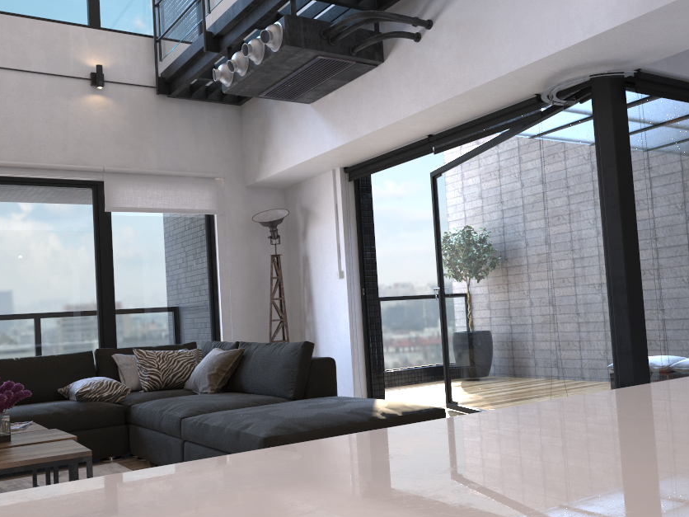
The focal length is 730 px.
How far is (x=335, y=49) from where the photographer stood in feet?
15.2

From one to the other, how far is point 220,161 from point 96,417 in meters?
2.75

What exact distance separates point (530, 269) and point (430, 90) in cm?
137

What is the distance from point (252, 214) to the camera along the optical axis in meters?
6.68

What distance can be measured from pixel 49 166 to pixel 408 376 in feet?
15.5

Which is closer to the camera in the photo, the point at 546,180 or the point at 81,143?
the point at 546,180

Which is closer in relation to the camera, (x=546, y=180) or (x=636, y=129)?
(x=636, y=129)

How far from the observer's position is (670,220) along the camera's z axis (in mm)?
4162

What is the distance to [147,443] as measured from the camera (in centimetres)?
435

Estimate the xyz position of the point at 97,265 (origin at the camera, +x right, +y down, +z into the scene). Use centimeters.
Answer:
(-200, 5, 597)

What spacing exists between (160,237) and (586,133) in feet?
12.0

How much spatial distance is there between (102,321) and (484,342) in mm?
3047

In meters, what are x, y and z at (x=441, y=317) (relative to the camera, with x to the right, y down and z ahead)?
(0.84, 0.51, 6.28)

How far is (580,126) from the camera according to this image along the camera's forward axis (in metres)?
4.23

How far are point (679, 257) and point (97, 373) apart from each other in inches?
158

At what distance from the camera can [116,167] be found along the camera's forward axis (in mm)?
6029

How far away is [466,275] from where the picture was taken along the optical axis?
580 cm

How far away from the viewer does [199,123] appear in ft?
21.3

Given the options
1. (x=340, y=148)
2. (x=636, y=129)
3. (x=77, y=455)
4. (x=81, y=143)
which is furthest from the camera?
(x=81, y=143)

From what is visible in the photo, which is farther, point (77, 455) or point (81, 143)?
point (81, 143)

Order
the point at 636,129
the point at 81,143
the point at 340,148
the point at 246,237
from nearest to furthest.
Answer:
the point at 636,129 → the point at 340,148 → the point at 81,143 → the point at 246,237

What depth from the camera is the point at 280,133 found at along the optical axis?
6066 mm

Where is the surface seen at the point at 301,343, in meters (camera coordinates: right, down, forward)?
(-0.26, 0.51, 4.38)
